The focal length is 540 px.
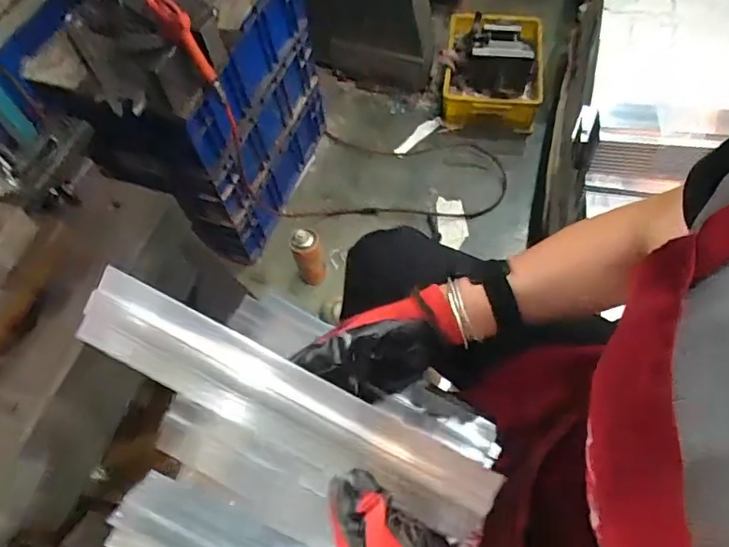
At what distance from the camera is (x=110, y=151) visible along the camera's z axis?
3.443 feet

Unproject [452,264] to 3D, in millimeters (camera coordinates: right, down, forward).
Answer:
(108, -11, 656)

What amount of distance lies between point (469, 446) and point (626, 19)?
1011 mm

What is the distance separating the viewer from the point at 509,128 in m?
1.436

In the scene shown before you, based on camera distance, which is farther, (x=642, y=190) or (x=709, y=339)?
(x=642, y=190)

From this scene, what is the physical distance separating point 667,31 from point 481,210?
558mm

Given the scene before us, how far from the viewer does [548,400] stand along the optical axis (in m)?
0.532

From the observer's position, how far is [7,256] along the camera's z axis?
1.687 feet

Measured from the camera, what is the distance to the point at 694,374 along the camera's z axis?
24.5cm

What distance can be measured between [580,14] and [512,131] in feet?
1.411

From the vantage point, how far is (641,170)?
84.1 centimetres

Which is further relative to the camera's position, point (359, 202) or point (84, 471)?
point (359, 202)

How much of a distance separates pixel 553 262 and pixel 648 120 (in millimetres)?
567

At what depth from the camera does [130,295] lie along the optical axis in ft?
1.346

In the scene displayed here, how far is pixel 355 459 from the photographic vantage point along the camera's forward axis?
0.405 meters

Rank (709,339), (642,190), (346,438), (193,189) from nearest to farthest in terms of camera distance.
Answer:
1. (709,339)
2. (346,438)
3. (642,190)
4. (193,189)

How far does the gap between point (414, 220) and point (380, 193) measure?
118mm

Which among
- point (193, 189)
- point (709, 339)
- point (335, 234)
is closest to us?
point (709, 339)

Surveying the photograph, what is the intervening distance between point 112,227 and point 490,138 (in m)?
1.097

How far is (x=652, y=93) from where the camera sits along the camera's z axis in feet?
3.049

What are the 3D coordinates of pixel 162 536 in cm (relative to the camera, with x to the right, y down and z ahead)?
(-19.8, 25.7, 54.9)

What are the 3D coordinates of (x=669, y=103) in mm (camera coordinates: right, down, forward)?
(555, -309, 944)

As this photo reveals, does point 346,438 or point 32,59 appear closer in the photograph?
point 346,438
